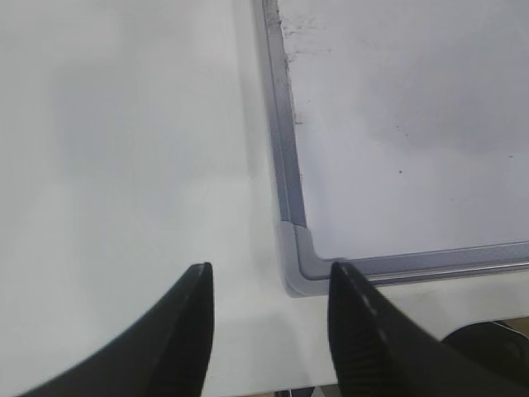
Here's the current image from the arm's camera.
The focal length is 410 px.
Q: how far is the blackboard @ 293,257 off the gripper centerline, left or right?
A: 0.015 m to the right.
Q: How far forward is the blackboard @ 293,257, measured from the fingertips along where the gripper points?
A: 0.126 m.
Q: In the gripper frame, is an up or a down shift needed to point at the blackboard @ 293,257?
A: Down.
